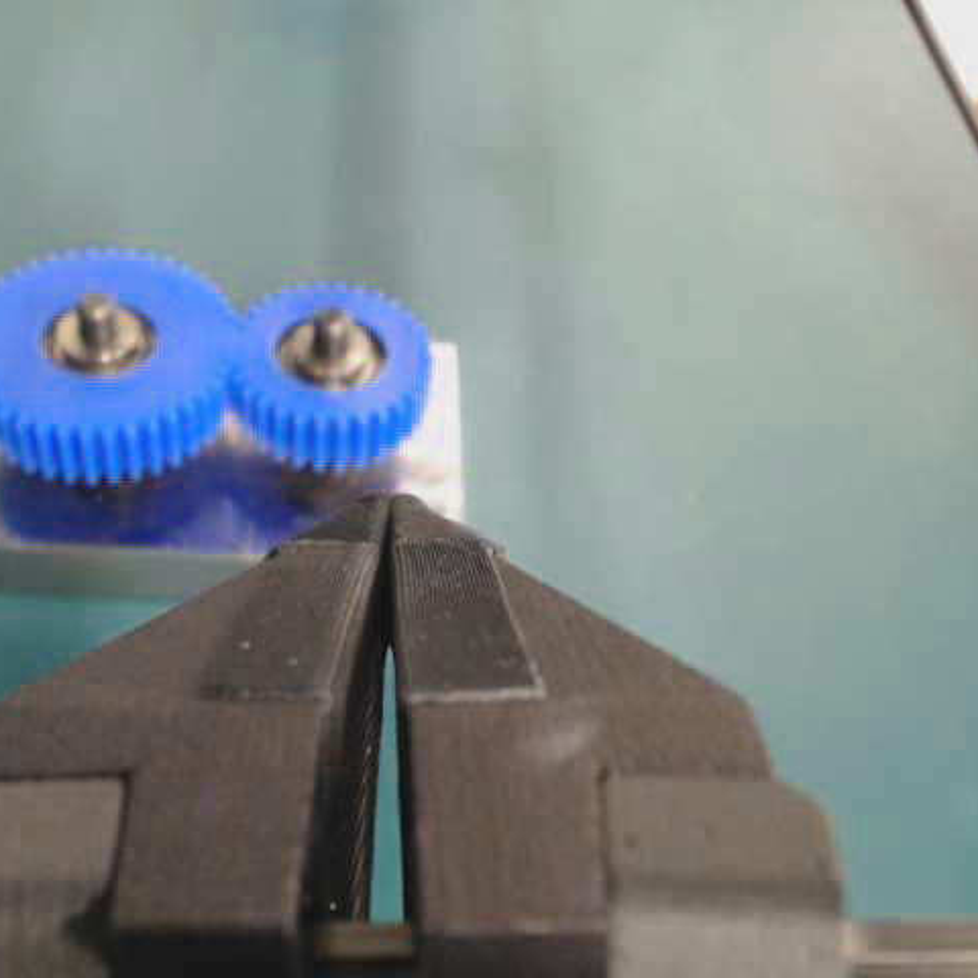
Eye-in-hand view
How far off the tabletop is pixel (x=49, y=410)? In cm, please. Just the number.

6.7

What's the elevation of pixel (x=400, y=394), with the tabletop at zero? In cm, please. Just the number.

6.8

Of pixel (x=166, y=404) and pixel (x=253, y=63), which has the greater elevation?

pixel (x=166, y=404)

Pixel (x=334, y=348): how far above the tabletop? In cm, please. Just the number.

7.7

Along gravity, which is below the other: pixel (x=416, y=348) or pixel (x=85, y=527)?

pixel (x=85, y=527)

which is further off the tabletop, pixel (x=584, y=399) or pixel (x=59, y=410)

pixel (x=59, y=410)

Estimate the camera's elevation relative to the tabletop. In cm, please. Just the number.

34.6

